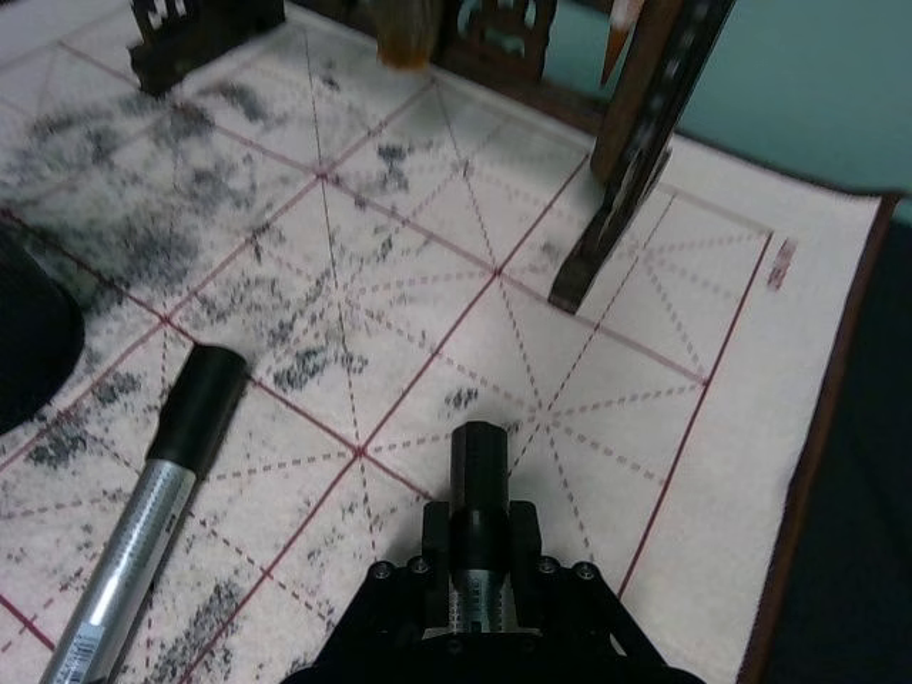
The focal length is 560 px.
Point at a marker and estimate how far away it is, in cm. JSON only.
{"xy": [143, 529], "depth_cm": 17.2}
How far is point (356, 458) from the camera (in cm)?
20.2
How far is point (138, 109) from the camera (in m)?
0.294
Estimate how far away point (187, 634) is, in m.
0.170
